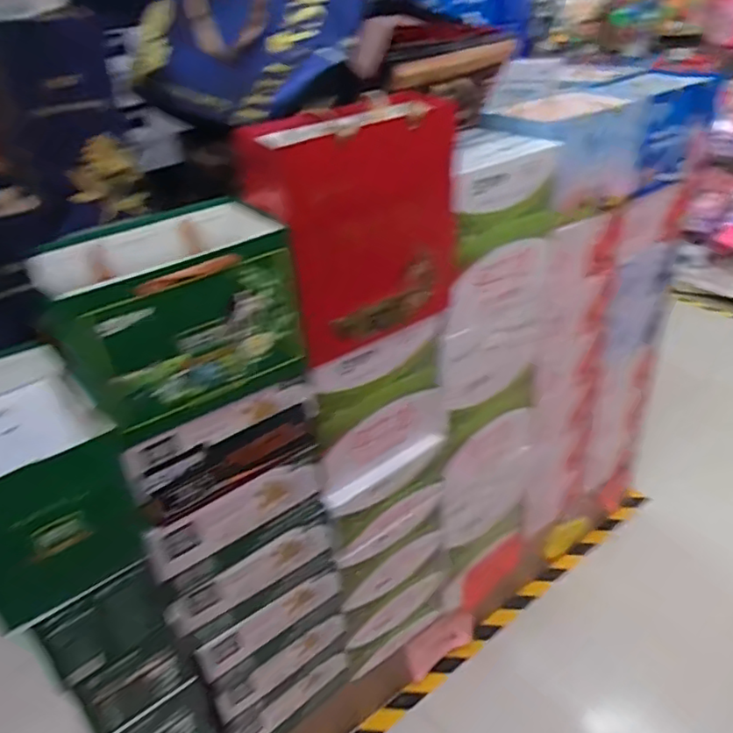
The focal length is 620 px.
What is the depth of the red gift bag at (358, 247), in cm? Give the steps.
Opposite edges: (344, 107), (344, 356)
True span ≈ 37.2 cm
Span in the image = 356 − 107 = 249 px
Depth = focal length × true span ÷ span in the image = 620 × 37.2 ÷ 249 = 92.6 cm
